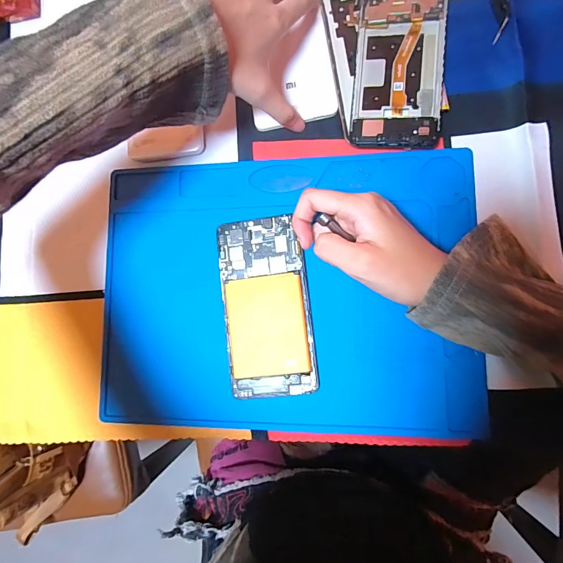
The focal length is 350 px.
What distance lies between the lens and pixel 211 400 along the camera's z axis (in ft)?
1.01

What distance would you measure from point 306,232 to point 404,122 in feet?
0.40

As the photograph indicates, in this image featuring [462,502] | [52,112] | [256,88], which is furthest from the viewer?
[462,502]

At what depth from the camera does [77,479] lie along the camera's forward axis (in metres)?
0.64

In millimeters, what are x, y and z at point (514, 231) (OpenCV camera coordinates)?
(187, -41, 268)

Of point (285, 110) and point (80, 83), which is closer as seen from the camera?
point (80, 83)

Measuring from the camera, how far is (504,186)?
0.27m

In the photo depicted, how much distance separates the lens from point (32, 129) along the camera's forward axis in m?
0.18

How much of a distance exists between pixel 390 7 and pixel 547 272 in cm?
25.2

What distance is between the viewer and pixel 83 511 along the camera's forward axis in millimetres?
664

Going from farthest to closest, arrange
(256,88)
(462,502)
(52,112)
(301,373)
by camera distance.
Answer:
(462,502)
(301,373)
(256,88)
(52,112)

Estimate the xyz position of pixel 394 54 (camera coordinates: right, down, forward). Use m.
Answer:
(0.096, -0.191, 0.280)

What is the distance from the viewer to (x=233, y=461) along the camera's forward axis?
465 millimetres

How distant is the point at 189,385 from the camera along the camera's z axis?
31.4cm

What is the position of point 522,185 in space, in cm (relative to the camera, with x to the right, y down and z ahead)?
(19.1, -7.6, 26.3)

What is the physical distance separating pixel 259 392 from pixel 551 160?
0.30 m

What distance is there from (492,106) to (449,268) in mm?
155

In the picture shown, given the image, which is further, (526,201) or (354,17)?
(354,17)

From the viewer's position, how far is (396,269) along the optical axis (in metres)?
0.22

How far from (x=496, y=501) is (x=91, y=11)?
1.871 ft

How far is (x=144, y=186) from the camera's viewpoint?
32.7cm

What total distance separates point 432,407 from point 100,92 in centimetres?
30.8

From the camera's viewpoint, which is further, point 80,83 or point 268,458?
point 268,458
